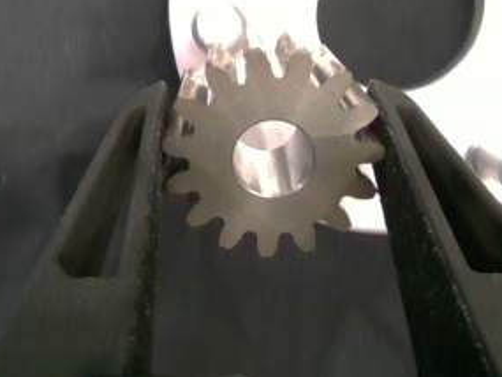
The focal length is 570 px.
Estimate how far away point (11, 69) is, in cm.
18.2
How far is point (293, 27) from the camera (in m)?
0.170
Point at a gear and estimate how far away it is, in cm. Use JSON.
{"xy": [245, 155], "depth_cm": 11.6}
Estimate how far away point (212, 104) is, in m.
0.104
